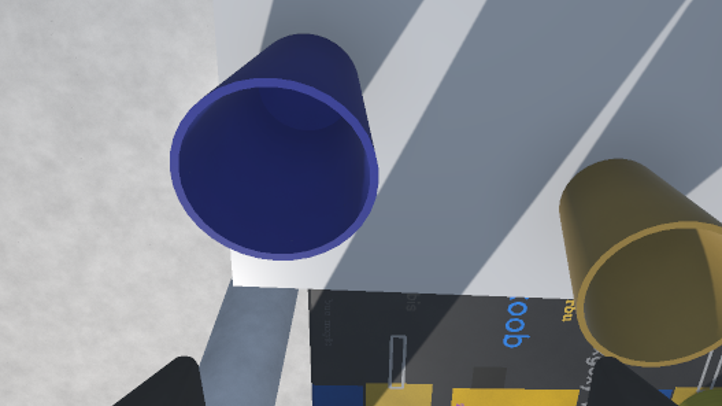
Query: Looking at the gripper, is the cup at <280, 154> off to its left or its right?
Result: It's left for the cup at <280, 154>.
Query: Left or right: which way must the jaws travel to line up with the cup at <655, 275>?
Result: From what I can see, right.
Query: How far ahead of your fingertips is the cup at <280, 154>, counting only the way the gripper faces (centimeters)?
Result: Something like 18 centimeters.
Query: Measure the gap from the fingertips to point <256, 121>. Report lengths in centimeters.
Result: About 20 centimeters.
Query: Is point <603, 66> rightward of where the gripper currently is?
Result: Yep.
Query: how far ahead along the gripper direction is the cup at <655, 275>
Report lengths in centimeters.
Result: Estimated 18 centimeters.
